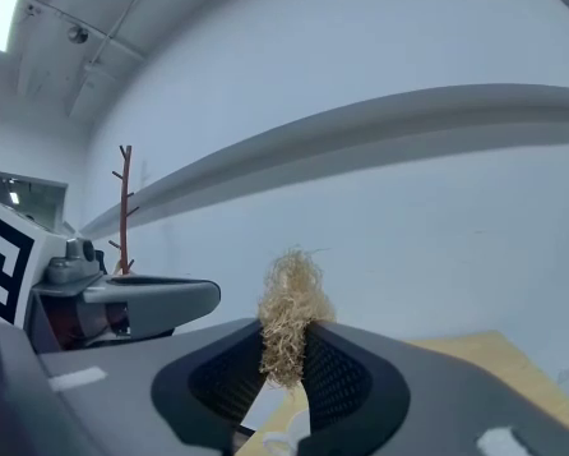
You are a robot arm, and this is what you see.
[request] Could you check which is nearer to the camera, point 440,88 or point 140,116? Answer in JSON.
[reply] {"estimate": "point 440,88"}
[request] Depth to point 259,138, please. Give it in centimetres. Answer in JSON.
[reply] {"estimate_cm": 61.5}
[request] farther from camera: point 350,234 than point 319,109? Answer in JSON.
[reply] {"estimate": true}
